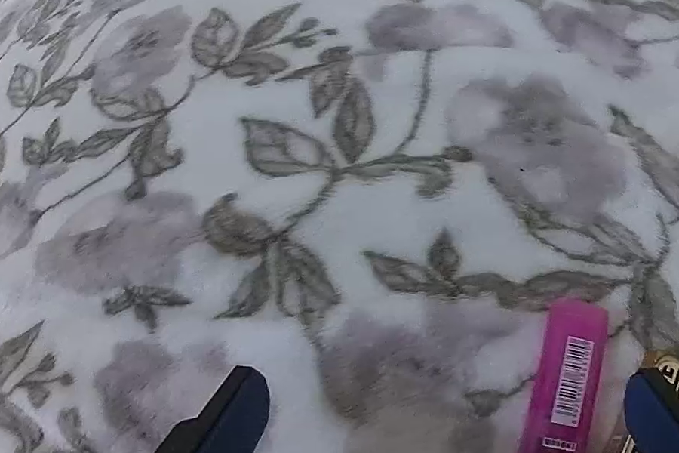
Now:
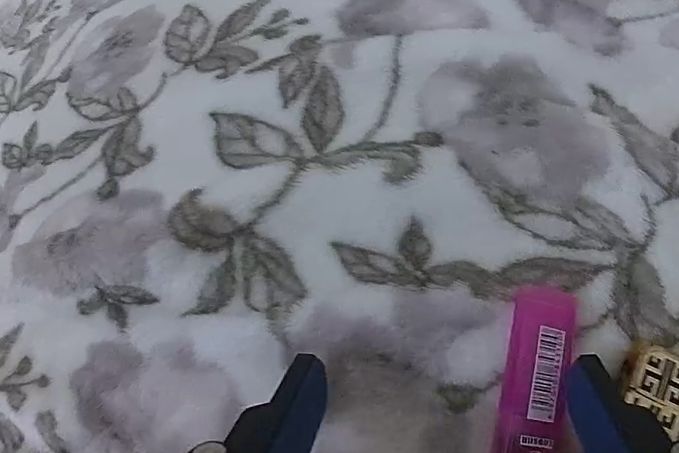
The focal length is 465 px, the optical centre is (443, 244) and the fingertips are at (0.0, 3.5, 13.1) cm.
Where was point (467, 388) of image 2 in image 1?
[492, 393]
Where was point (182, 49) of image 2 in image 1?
[210, 53]
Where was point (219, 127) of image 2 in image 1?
[250, 133]
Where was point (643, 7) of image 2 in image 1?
[660, 29]
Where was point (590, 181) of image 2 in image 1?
[609, 199]
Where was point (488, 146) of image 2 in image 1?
[515, 163]
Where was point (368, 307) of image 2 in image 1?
[400, 315]
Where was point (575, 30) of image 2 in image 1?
[595, 51]
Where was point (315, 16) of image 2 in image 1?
[344, 26]
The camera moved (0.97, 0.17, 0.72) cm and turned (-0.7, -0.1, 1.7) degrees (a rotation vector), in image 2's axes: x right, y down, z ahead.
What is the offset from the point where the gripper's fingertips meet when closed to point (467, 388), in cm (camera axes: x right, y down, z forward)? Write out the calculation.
Same point in image 1: (492, 393)
Lens distortion: small
Corrected for the turn = (492, 393) rotated by (0.7, 0.1, -1.7) degrees = (497, 385)
Disparity in x = 497 − 467 = 30 px
Pixels from centre = 497 − 443 = 54 px
Depth = (focal length × move right − pixels from centre × move ahead) / disparity = (465 × 0.97 − 54 × 0.72) / 30 = (451.05 − 38.88) / 30 = 412.17 / 30 = 13.7 cm
Right of the camera ≈ 0.7 cm
Down from the camera ≈ 4.4 cm
From the fingertips = (right, down, depth) − fingertips = (0.7, 4.4, 13.7) − (0.0, 3.5, 13.1) = (0.7, 0.9, 0.6) cm
Between the fingers? maybe
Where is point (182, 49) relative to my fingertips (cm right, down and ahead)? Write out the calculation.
Same point in image 1: (210, 53)
Lens distortion: too large to triangulate
Depth by eye ≈ 18.4 cm
Right of the camera ≈ -12.5 cm
Down from the camera ≈ -9.4 cm
From the fingertips = (right, down, depth) − fingertips = (-12.5, -9.4, 18.4) − (0.0, 3.5, 13.1) = (-12.5, -12.9, 5.3) cm
Between the fingers? no
